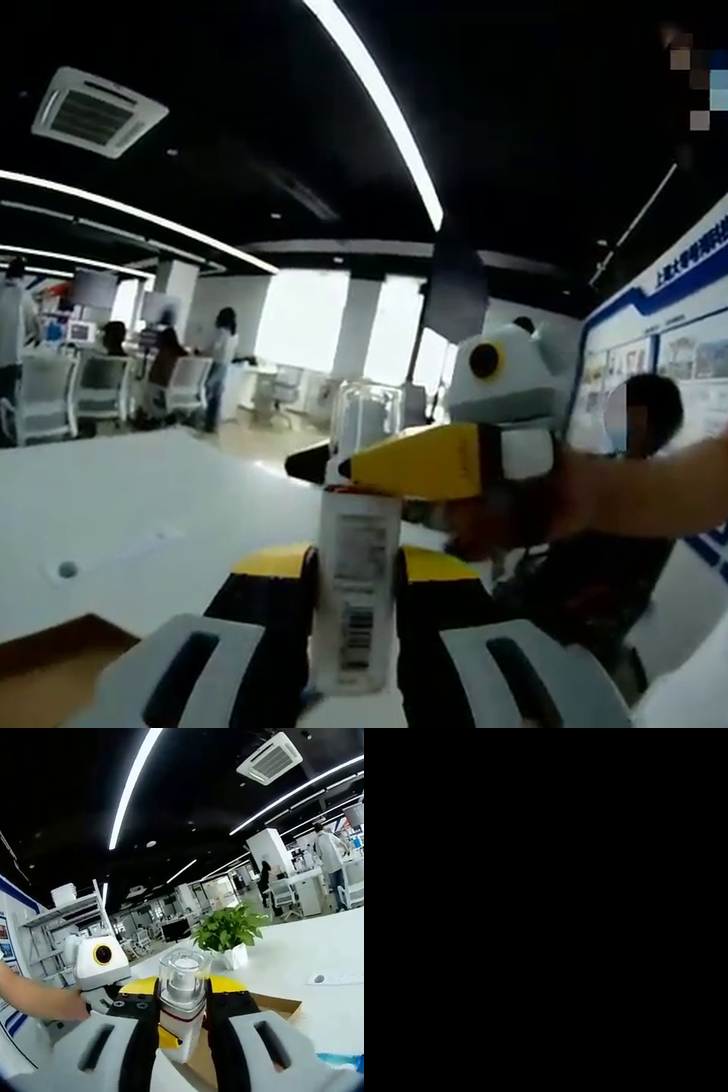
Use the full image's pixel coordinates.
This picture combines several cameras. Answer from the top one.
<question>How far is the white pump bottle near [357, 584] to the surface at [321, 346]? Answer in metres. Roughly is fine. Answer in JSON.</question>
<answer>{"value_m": 4.98}</answer>
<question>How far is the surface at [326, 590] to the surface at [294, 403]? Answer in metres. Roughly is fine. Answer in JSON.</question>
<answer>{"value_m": 4.92}</answer>
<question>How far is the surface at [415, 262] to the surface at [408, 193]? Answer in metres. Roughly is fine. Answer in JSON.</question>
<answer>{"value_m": 1.71}</answer>
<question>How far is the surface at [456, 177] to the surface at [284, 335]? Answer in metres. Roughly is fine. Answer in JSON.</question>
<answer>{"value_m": 3.66}</answer>
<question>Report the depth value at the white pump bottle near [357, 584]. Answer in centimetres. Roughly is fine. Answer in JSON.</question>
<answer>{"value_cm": 8}</answer>
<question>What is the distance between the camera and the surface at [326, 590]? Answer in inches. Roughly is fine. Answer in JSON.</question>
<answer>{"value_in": 3}</answer>
